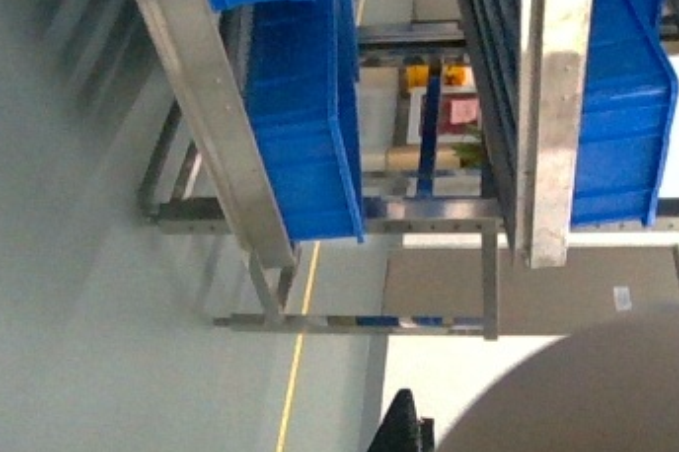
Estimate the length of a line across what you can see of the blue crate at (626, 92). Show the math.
Real size: about 14.4 cm
Edges: (584, 88), (676, 98)
Size in pixels = sqrt((676 - 584)^2 + (98 - 88)^2) = 93 px
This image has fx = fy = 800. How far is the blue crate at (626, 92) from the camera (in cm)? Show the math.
Distance from the camera = focal length * real size / size in pixels = 800 * 14.4 / 93 = 123.9 cm
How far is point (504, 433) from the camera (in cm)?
9.0
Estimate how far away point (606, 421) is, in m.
0.086
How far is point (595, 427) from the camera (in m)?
0.086
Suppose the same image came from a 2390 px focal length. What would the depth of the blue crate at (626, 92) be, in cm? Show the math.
Distance from the camera = focal length * real size / size in pixels = 2390 * 14.4 / 93 = 370.1 cm
